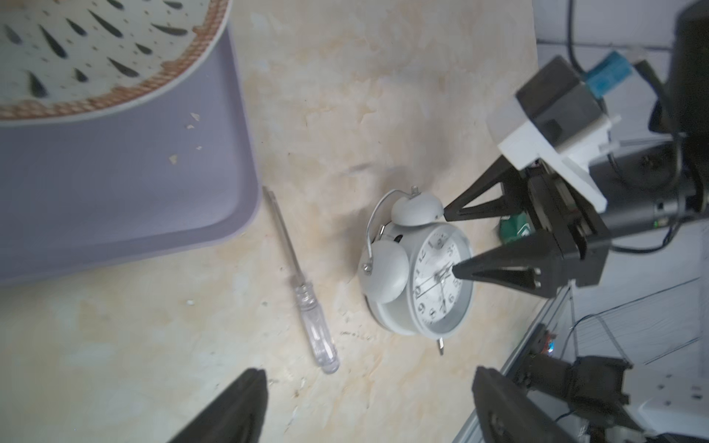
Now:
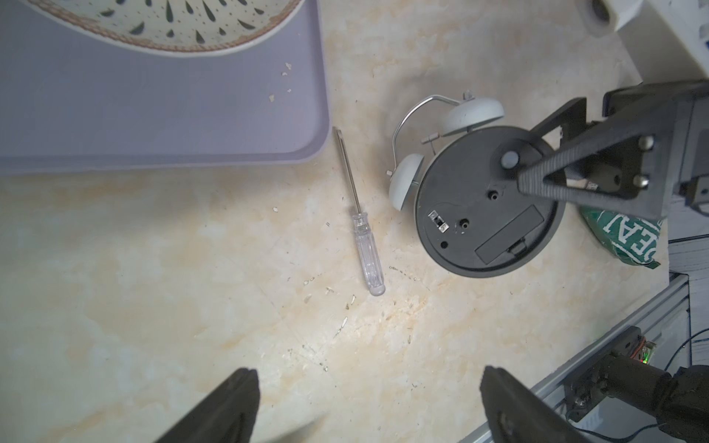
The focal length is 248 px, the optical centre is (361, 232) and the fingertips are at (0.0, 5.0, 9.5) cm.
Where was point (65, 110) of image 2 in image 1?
out of view
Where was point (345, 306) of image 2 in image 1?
[294, 394]
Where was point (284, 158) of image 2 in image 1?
[201, 238]
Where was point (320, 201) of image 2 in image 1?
[252, 277]
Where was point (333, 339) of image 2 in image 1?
[282, 437]
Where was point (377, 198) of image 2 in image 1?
[322, 260]
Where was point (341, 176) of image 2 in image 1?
[276, 243]
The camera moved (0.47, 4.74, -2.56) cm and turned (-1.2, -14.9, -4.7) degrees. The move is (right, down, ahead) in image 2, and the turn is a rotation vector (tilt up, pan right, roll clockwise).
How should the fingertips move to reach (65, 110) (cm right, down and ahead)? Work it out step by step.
Match in image 1: out of view, so can't triangulate
Estimated depth ≈ 14.8 cm
Right of the camera ≈ -17.6 cm
Down from the camera ≈ -6.8 cm
From the fingertips = (right, down, depth) − fingertips = (-17.6, -6.8, 14.8) − (0.0, 5.0, 9.5) = (-17.6, -11.8, 5.3) cm
Between the fingers? no
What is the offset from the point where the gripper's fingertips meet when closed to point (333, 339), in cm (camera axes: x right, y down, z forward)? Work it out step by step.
Match in image 1: (282, 437)
Lens distortion: small
Corrected for the turn = (282, 437) rotated by (1.2, 14.9, 4.7) degrees = (335, 414)
Shift in y = 414 − 339 = 75 px
Pixels from centre = 414 − 232 = 182 px
Depth = (focal length × move down − pixels from centre × move ahead) ÷ shift = (248 × 4.74 − 182 × (-2.56)) ÷ 75 = (1175.52 − (-465.92)) ÷ 75 = 1641.44 ÷ 75 = 21.9 cm
Right of the camera ≈ -2.5 cm
Down from the camera ≈ 8.9 cm
From the fingertips = (right, down, depth) − fingertips = (-2.5, 8.9, 21.9) − (0.0, 5.0, 9.5) = (-2.5, 3.9, 12.4) cm
Between the fingers? no
